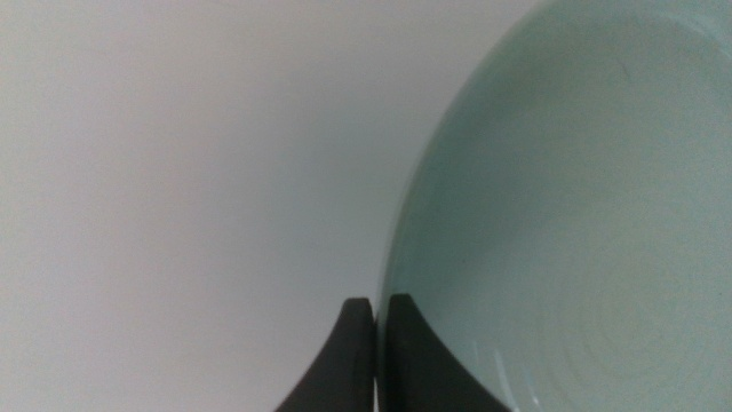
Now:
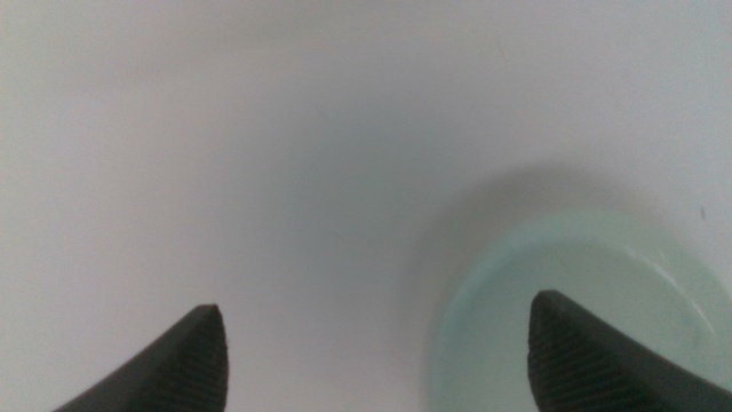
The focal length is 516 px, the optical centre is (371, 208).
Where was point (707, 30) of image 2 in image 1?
out of view
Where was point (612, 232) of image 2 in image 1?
out of view
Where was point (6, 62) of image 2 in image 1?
out of view
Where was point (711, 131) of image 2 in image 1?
out of view
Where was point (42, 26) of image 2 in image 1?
out of view
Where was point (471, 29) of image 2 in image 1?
out of view
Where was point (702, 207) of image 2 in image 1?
out of view
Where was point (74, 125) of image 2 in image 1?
out of view
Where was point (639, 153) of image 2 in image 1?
out of view
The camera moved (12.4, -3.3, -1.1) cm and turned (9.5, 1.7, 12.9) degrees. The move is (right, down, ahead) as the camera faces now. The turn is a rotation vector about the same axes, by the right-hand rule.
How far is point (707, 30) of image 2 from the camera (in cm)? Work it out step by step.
Same point in image 1: out of view, so can't triangulate
Depth ~ 35.7 cm
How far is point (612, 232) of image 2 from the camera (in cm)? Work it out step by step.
Same point in image 1: out of view, so can't triangulate
Depth ~ 30.7 cm
